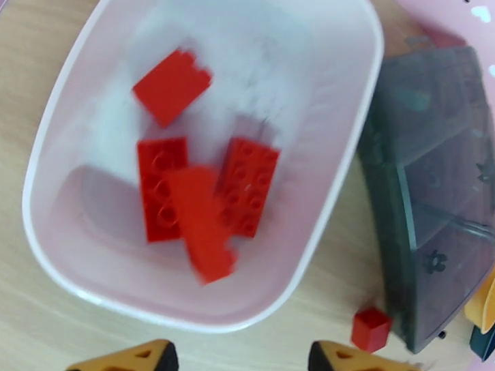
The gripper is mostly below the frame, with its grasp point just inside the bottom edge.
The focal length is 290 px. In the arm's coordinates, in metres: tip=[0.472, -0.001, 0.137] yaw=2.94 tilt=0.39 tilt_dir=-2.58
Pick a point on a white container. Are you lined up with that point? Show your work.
White container: at (334, 150)
Going straight down, the gripper lands at: (206, 270)
Error right in the image ≈ 0.076 m
Error up in the image ≈ 0.070 m
Image right, in the arm's axes = (cos(yaw), sin(yaw)) = (cos(2.94), sin(2.94)) = (-0.980, 0.200)
Image up, in the arm's axes = (-sin(yaw), cos(yaw)) = (-0.200, -0.980)
Move = error right * image right + error up * image up = 0.076 * (-0.980, 0.200) + 0.070 * (-0.200, -0.980) = (-0.088, -0.053) m
Goal = tip + move = (0.472, -0.001) + (-0.088, -0.053) = (0.384, -0.054) m
Distance to move = sqrt((-0.088)^2 + (-0.053)^2) = 0.103 m
Lined up (within 0.02 m)? 0.103 >= 0.02, so no
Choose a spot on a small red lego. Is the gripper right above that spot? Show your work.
Small red lego: at (371, 329)
Going straight down, the gripper lands at: (206, 270)
Error right in the image ≈ 0.162 m
Error up in the image ≈ -0.098 m
Image right, in the arm's axes = (cos(yaw), sin(yaw)) = (cos(2.94), sin(2.94)) = (-0.980, 0.200)
Image up, in the arm's axes = (-sin(yaw), cos(yaw)) = (-0.200, -0.980)
Move = error right * image right + error up * image up = 0.162 * (-0.980, 0.200) + (-0.098) * (-0.200, -0.980) = (-0.139, 0.128) m
Goal = tip + move = (0.472, -0.001) + (-0.139, 0.128) = (0.333, 0.127) m
Distance to move = sqrt((-0.139)^2 + 0.128^2) = 0.189 m
Lined up (within 0.02 m)? 0.189 >= 0.02, so no
